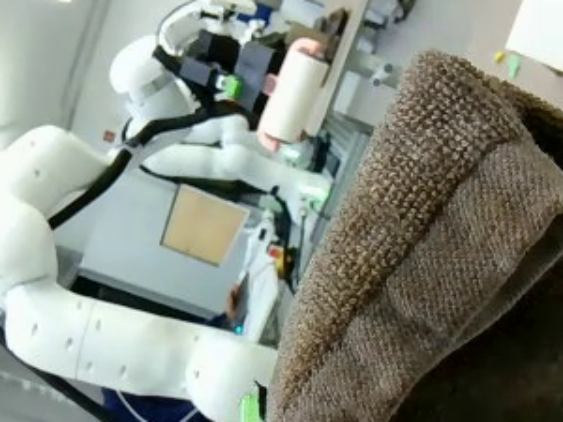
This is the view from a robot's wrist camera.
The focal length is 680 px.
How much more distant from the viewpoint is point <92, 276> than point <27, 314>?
approx. 4.662 m
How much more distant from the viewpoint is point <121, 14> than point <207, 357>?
approx. 4.323 m
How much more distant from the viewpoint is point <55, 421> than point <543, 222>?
approx. 4.009 m
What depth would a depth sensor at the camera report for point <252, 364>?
approx. 0.838 m
